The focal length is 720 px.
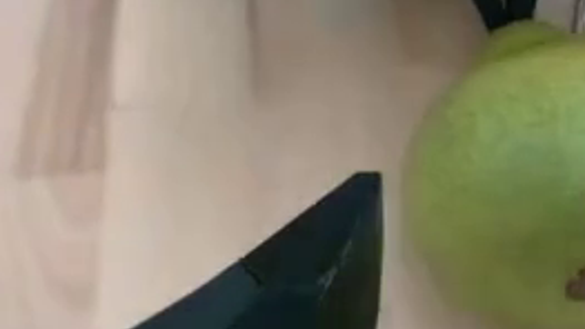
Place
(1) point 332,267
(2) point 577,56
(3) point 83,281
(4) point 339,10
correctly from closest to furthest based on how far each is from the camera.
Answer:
(1) point 332,267
(2) point 577,56
(3) point 83,281
(4) point 339,10

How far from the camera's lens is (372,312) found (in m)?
0.099

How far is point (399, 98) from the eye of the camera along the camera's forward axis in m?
0.226

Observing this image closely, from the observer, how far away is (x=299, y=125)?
227 mm

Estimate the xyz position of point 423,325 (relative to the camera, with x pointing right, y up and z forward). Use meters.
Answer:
(0.036, -0.043, 0.196)

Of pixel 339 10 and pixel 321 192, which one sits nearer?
pixel 321 192

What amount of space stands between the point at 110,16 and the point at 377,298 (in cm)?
18.3

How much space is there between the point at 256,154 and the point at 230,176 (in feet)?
0.034

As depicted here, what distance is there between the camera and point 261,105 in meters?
0.231

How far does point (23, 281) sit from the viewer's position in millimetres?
217

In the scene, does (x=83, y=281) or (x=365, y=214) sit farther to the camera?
(x=83, y=281)

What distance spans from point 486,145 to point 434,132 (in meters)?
0.015

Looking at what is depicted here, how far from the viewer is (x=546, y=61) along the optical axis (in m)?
0.163

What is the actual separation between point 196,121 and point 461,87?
9.3cm

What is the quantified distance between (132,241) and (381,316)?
0.073 meters

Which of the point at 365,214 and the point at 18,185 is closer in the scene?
the point at 365,214

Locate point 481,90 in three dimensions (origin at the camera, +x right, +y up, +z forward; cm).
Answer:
(4.5, 1.8, 16.6)

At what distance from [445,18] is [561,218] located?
4.24 inches

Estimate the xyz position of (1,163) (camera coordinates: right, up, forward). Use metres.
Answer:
(-0.085, 0.001, 0.234)

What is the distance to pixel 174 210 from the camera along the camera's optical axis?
0.220 meters

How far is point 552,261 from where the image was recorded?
152mm

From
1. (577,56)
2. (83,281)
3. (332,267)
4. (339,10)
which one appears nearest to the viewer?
(332,267)

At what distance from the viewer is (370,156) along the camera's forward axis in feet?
0.719
